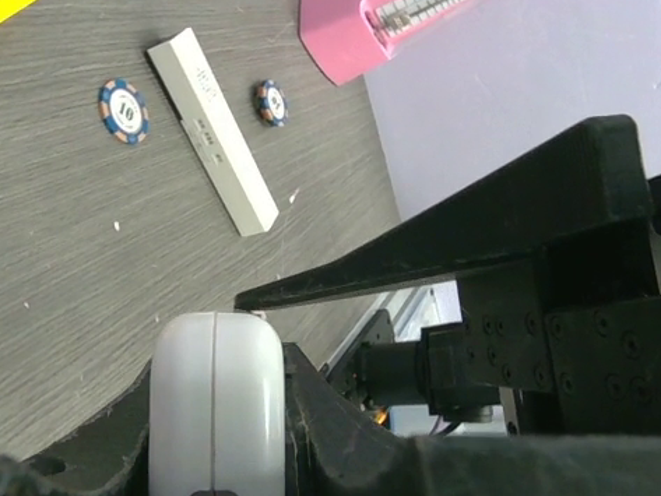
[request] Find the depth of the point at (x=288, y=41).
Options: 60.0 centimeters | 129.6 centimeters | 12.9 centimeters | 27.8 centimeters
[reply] 60.0 centimeters
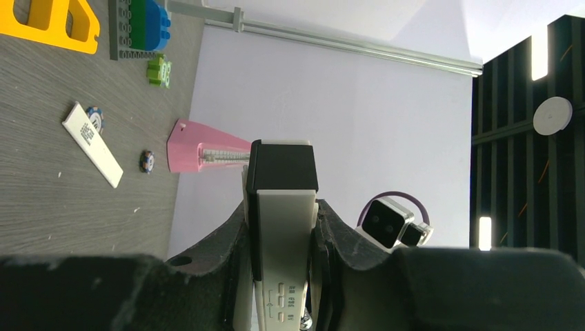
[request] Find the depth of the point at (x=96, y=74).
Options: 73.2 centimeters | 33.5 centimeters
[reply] 33.5 centimeters
